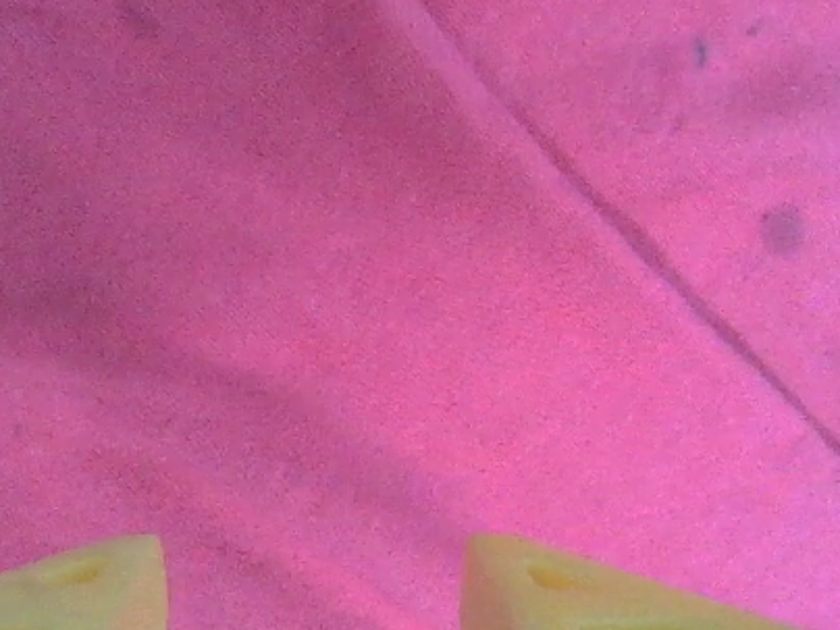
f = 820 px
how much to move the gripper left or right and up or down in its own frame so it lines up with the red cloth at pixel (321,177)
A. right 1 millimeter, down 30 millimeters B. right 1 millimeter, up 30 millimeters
B
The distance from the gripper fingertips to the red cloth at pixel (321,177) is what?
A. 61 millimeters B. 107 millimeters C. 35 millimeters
A
